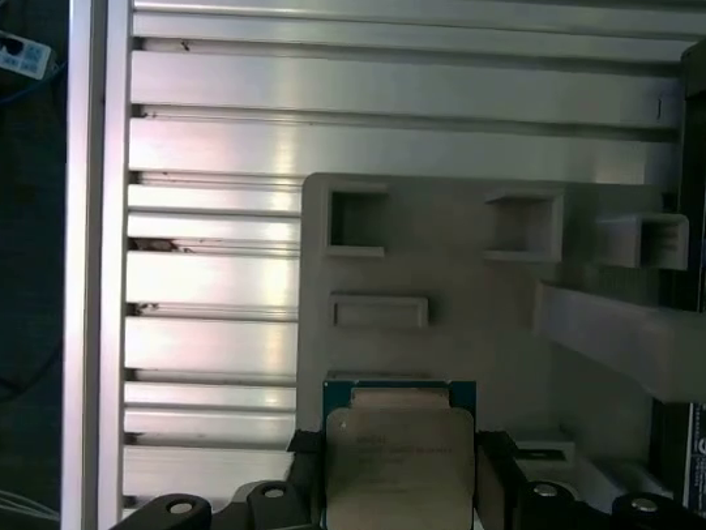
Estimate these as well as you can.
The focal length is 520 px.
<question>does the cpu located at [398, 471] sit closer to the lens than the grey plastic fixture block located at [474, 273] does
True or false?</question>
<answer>true</answer>
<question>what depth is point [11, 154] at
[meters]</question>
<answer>about 1.106 meters</answer>
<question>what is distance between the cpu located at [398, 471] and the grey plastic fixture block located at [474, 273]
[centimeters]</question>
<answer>about 18.1 centimeters</answer>
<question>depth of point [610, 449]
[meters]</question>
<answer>about 0.312 meters</answer>
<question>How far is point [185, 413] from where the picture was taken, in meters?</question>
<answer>about 0.319 meters</answer>
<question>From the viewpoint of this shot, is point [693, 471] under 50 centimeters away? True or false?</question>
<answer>true</answer>
